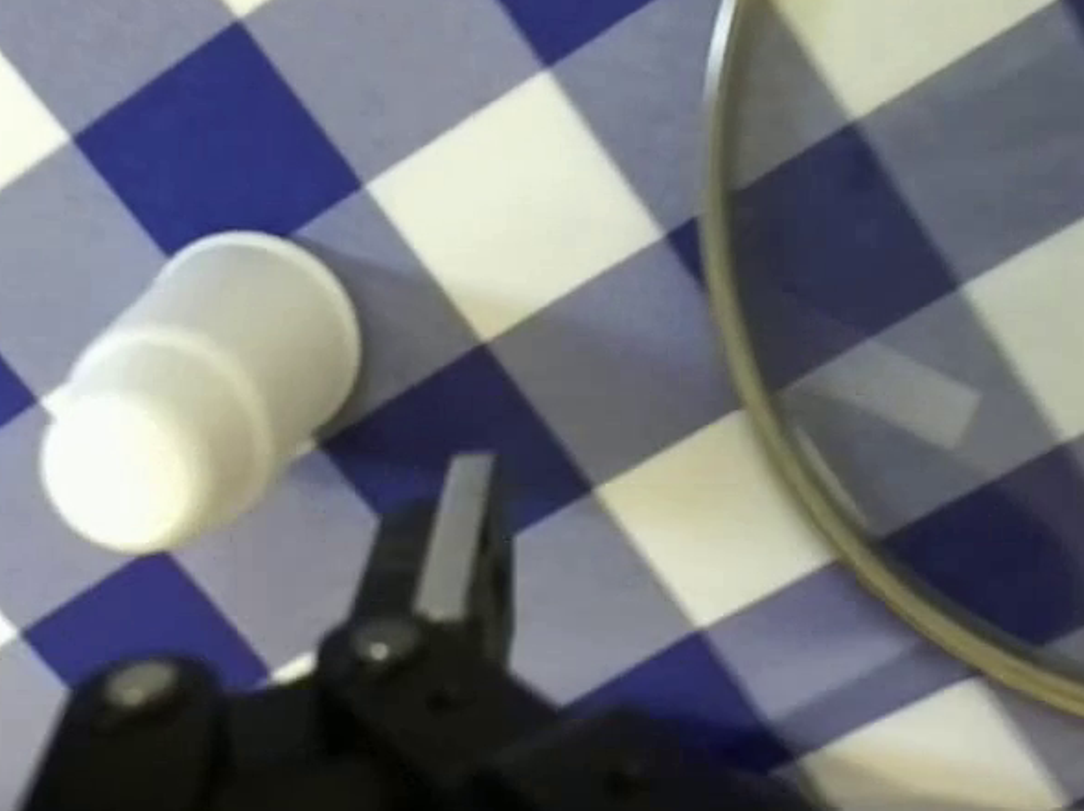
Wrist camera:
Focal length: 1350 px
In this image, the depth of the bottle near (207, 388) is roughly 23.1 cm.
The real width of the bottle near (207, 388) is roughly 4.1 cm.
